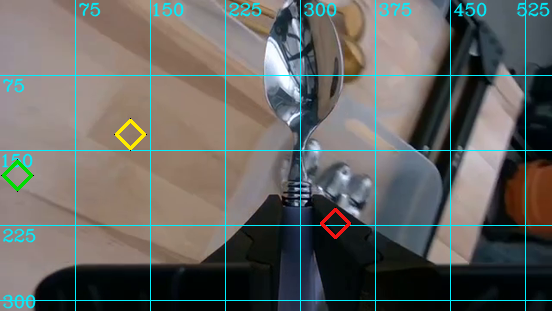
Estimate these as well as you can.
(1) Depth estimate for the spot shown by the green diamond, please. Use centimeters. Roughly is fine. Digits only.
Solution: 17
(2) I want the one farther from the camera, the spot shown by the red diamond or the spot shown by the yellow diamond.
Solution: spot shown by the yellow diamond
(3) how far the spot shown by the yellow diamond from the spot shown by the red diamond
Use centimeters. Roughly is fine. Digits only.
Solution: 17
